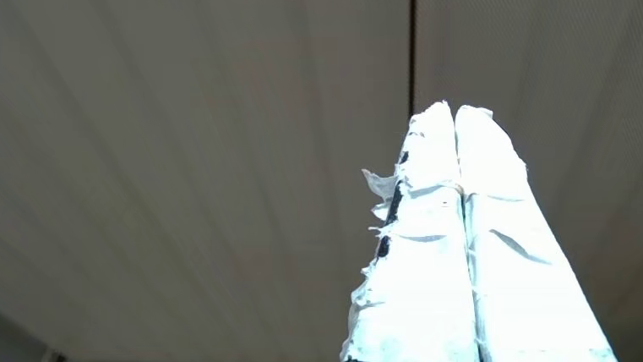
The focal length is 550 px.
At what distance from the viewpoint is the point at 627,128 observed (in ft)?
0.970

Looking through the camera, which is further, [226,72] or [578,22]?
[226,72]

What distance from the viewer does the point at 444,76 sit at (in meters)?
0.280

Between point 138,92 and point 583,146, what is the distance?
25.8cm

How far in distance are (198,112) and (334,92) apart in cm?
8.1

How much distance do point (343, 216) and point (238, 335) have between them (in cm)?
28.5

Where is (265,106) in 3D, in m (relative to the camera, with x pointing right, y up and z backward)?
(-0.030, 0.042, -0.319)

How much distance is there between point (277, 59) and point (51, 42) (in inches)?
4.52

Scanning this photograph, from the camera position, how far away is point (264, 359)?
69.4cm

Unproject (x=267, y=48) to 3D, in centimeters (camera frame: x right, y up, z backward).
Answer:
(-2.6, 6.6, -28.3)

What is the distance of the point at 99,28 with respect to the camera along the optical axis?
0.288 m

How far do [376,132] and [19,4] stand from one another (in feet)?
0.615

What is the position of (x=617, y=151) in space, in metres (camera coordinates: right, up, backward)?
(0.180, 0.017, -0.313)

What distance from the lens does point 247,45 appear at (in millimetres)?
282

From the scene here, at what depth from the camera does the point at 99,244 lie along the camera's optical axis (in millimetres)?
482

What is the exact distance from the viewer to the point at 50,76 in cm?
32.2

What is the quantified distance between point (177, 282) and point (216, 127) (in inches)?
9.41

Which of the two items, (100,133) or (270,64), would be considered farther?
(100,133)

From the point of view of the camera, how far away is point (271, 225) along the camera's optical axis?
16.80 inches

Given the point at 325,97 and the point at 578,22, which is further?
the point at 325,97

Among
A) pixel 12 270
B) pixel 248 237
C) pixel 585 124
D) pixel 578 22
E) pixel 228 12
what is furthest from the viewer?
pixel 12 270

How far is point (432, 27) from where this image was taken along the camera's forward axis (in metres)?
0.256

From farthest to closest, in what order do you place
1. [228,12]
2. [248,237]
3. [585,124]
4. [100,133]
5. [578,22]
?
[248,237]
[100,133]
[585,124]
[228,12]
[578,22]
